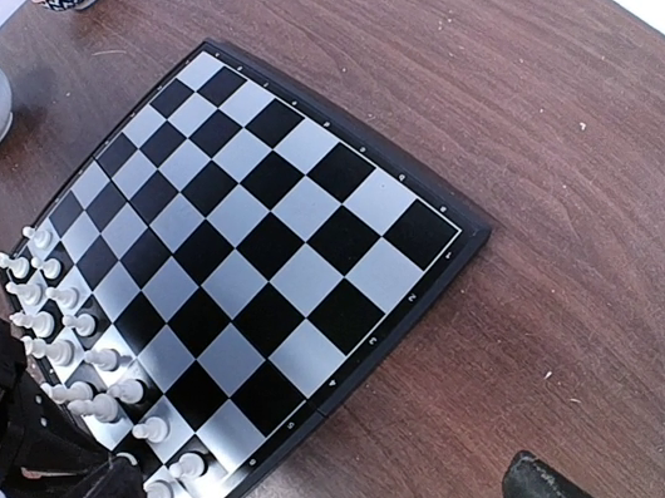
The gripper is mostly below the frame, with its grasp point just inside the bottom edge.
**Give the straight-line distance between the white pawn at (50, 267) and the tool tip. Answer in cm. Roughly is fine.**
29 centimeters.

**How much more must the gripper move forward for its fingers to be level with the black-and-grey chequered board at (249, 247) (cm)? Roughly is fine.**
18 centimeters.

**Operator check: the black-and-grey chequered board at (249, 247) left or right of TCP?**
Left.

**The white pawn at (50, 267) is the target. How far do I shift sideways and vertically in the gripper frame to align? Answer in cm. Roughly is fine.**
21 centimeters left, then 4 centimeters down.

